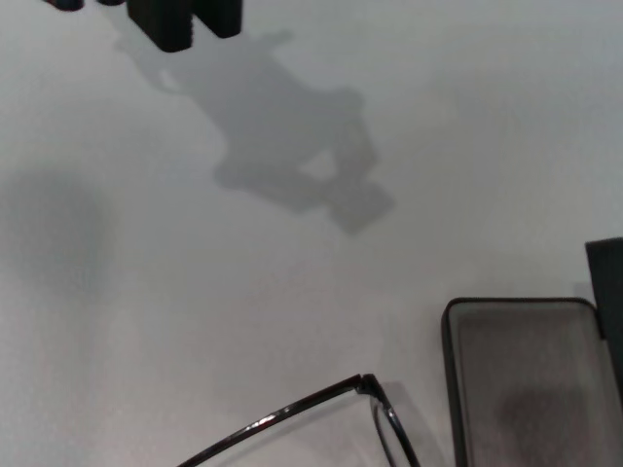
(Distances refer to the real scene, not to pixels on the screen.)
The vector from the spot at 348,329 to the spot at 435,67 has a length of 6.7 in.
Looking through the camera, the spot at 473,319 is about 11.2 in away.
The spot at 186,194 has a depth from the camera of 12.2 in.
The spot at 5,257 lies at a distance from the spot at 473,319 of about 9.1 in.
